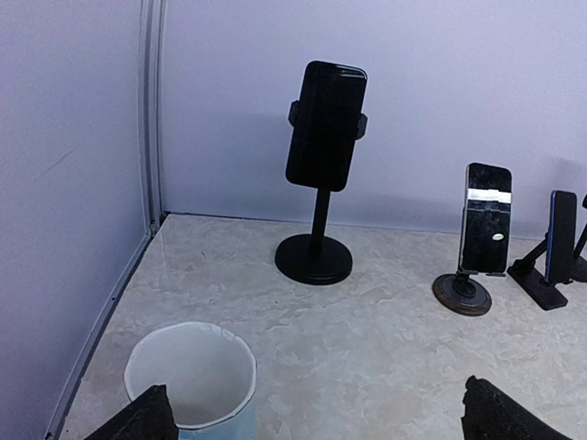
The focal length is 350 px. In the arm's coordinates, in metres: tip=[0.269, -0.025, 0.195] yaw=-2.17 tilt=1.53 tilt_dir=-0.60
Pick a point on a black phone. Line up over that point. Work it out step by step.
Black phone: pixel (327, 114)
Going straight down, the gripper lands: below the image
Gap right in the image ≈ 0.010 m
Gap up in the image ≈ 0.327 m
Image right, in the arm's axes = (cos(yaw), sin(yaw)) = (cos(-2.17), sin(-2.17)) = (-0.564, -0.826)
Image up, in the arm's axes = (-sin(yaw), cos(yaw)) = (0.826, -0.564)
Move = gap right * image right + gap up * image up = 0.010 * (-0.564, -0.826) + 0.327 * (0.826, -0.564) = (0.264, -0.193) m
Goal = tip + move = (0.269, -0.025) + (0.264, -0.193) = (0.533, -0.218) m
Distance to move = sqrt(0.264^2 + (-0.193)^2) = 0.327 m
Lined up already (within 0.02 m)? 0.327 >= 0.02, so no
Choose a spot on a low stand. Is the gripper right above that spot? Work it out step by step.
Low stand: pixel (457, 292)
Going straight down, the gripper lands: below the image
Gap right in the image ≈ 0.227 m
Gap up in the image ≈ 0.305 m
Image right, in the arm's axes = (cos(yaw), sin(yaw)) = (cos(-2.17), sin(-2.17)) = (-0.564, -0.826)
Image up, in the arm's axes = (-sin(yaw), cos(yaw)) = (0.826, -0.564)
Move = gap right * image right + gap up * image up = 0.227 * (-0.564, -0.826) + 0.305 * (0.826, -0.564) = (0.124, -0.360) m
Goal = tip + move = (0.269, -0.025) + (0.124, -0.360) = (0.393, -0.385) m
Distance to move = sqrt(0.124^2 + (-0.360)^2) = 0.381 m
Lined up (within 0.02 m)? 0.381 >= 0.02, so no
